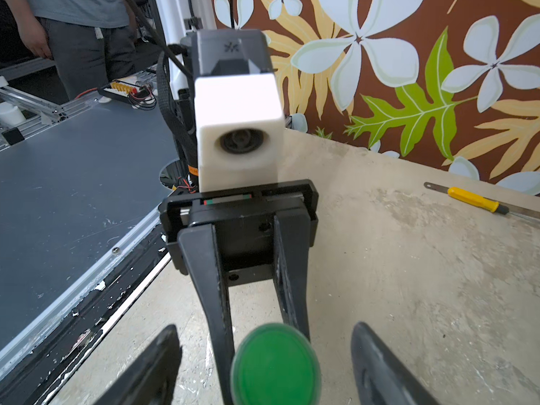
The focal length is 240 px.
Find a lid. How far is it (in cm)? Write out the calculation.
Location: (275, 369)
Endpoints: (231, 369), (319, 369)
Apparent size = 319 - 231 = 88 px
Physical size ≈ 3.2 cm
Depth = focal length × physical size / apparent size = 240 × 3.2 / 88 = 8.7 cm
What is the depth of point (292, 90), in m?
0.604
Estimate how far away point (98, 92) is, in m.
0.730
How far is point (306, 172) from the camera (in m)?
0.497
